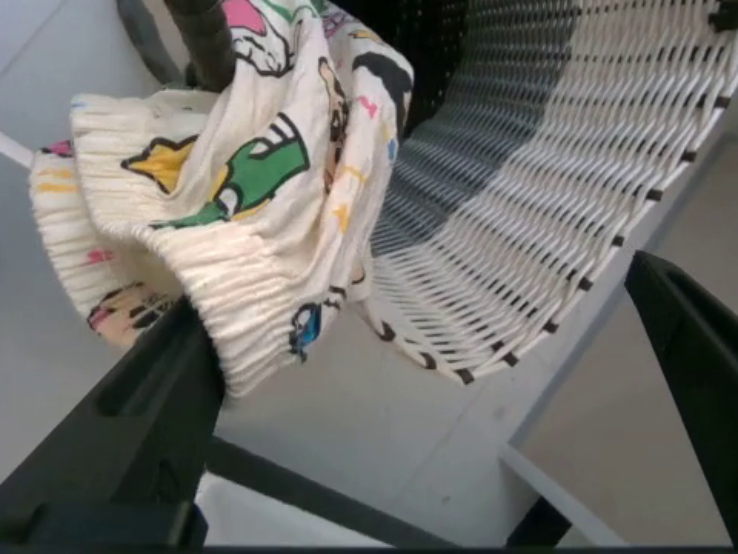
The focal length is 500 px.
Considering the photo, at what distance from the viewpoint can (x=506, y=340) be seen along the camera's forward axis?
1.054 feet

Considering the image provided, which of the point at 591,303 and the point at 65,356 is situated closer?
the point at 65,356

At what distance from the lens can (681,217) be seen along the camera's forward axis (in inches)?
42.14

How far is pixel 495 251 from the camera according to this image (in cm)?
40.2

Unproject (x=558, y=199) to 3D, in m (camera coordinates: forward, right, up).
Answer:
(0.392, 0.154, 0.063)

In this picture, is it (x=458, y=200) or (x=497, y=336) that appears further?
(x=458, y=200)

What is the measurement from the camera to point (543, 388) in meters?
1.118

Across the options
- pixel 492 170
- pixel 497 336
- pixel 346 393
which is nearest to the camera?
pixel 497 336

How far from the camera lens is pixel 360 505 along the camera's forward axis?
0.981 m

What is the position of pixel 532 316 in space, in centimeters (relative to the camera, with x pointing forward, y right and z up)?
(33.0, 11.1, -2.7)

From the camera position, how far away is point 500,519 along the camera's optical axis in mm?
1200

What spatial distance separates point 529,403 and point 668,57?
89.7 centimetres

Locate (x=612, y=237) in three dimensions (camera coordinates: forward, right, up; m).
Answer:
(0.320, 0.163, 0.026)

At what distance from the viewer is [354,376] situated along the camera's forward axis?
894 millimetres

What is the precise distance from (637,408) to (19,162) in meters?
1.087

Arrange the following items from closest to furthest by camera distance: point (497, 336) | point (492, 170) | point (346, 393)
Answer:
point (497, 336)
point (492, 170)
point (346, 393)

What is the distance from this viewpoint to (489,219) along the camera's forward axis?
433 mm

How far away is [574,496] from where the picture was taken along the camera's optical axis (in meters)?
0.969

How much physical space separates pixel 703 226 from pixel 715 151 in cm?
18.9

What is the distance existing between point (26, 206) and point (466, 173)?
481mm

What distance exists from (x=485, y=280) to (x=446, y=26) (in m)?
0.351

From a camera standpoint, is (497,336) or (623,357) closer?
(497,336)

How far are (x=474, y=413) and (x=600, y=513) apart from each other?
0.996ft
